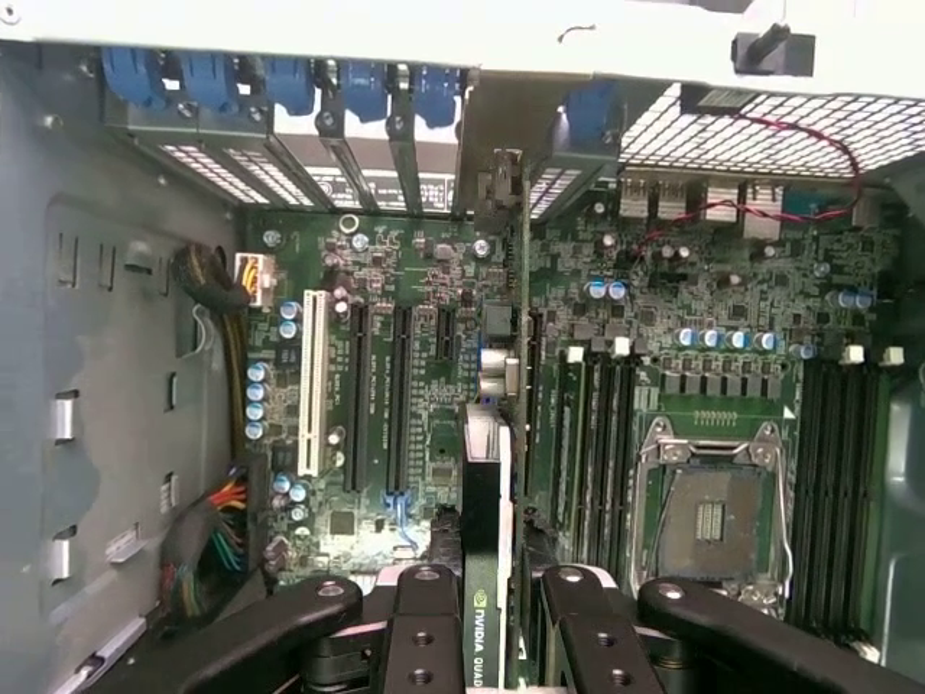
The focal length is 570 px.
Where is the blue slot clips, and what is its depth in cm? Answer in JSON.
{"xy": [360, 93], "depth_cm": 15.2}
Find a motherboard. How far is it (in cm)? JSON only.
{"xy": [693, 305], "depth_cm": 27.9}
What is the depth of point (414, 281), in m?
0.274
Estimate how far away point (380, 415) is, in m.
0.275
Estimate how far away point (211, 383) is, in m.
0.251
